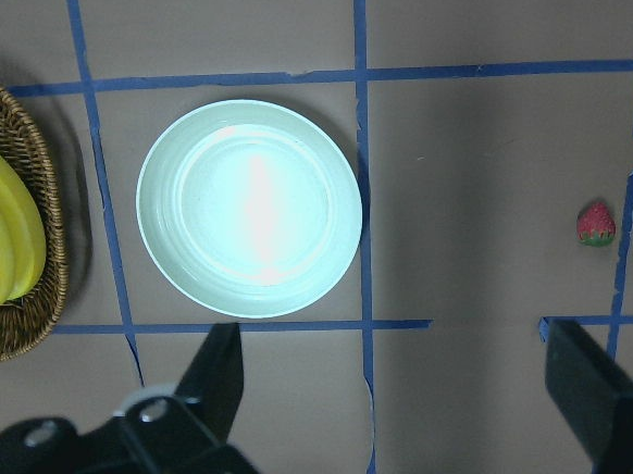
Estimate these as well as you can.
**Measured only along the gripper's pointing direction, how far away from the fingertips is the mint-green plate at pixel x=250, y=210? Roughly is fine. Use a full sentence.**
The fingertips would draw even with the mint-green plate at pixel x=250, y=210 after a forward move of 0.30 m.

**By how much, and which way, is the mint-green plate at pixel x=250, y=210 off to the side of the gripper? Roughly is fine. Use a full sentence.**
The arm's lateral step to align the jaws with the mint-green plate at pixel x=250, y=210 is 0.12 m to the left.

